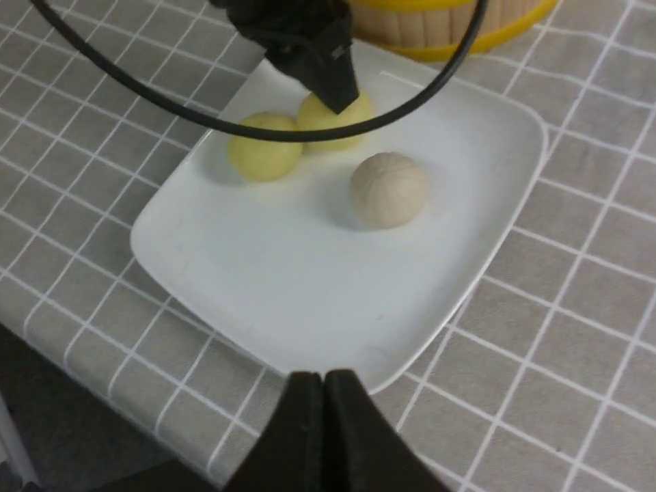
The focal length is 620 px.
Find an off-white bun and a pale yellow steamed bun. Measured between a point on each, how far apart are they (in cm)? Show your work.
Off-white bun: at (389, 180), depth ≈ 40.9 cm
Pale yellow steamed bun: at (262, 159), depth ≈ 45.0 cm
Gap across the image ≈ 8.8 cm
Depth gap = 45.0 − 40.9 = 4.1 cm
Distance = √(gap across the image² + depth gap²) = √(8.8² + 4.1²) = 9.7 cm
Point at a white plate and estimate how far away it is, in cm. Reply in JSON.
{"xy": [332, 296], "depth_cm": 43.1}
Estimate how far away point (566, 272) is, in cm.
40.6
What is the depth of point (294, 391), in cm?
10.5
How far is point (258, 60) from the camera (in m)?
0.558
